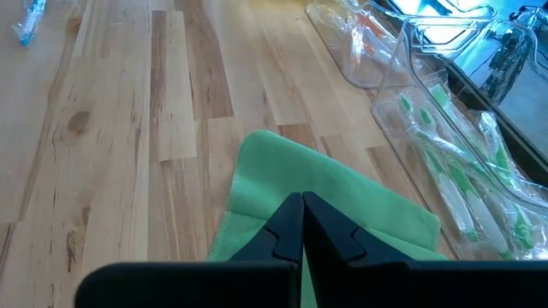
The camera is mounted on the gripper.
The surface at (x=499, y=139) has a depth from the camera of 12 inches.
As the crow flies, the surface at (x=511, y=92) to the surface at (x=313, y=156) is 13 inches.
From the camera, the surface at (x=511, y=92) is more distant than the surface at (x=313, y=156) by 4 inches.
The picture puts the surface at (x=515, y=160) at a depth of 13 inches.
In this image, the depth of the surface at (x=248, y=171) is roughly 10 inches.
